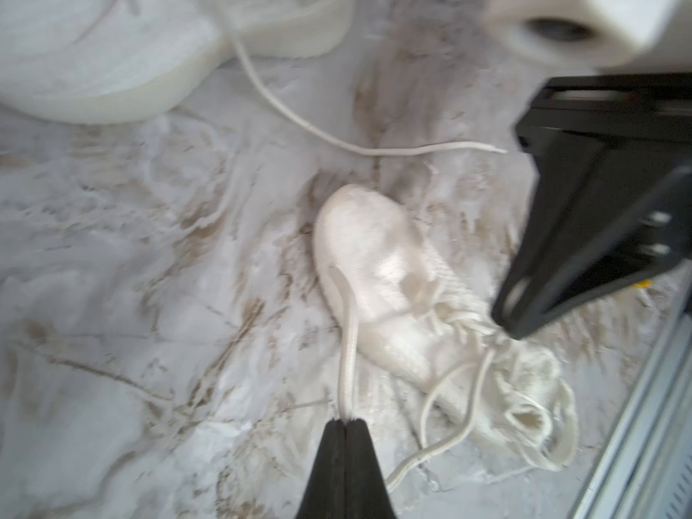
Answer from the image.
**How far is point column 241, row 163 from where the picture was taken?**
213mm

**Please verify whether the lens is less than 430mm from point column 472, row 423.**
Yep

**When you look at this picture and think about how far things are from the camera, which would you say is nearer, point column 202, row 216 or point column 504, row 217?**
Point column 202, row 216

